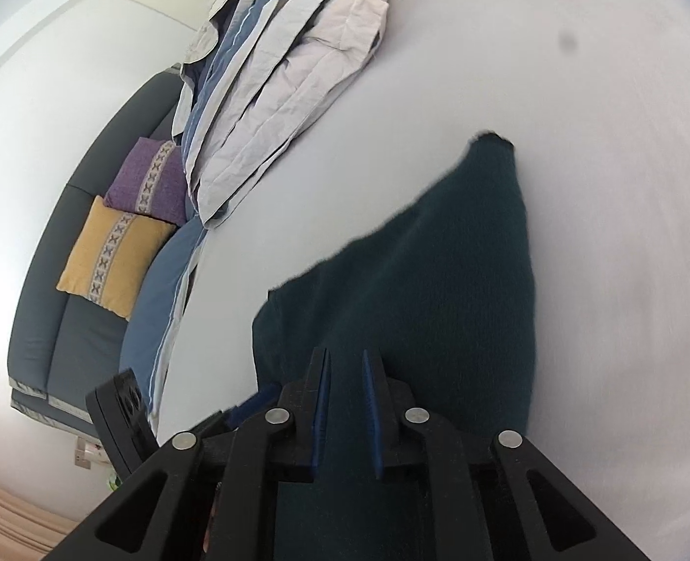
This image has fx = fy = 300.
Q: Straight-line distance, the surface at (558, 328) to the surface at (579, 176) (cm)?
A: They're about 8.8 centimetres apart.
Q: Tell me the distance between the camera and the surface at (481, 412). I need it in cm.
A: It's about 10.5 centimetres away.
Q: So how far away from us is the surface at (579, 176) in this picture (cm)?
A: Roughly 12.8 centimetres from the viewpoint.
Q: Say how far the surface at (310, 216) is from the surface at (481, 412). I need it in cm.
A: Somewhere around 28.7 centimetres.
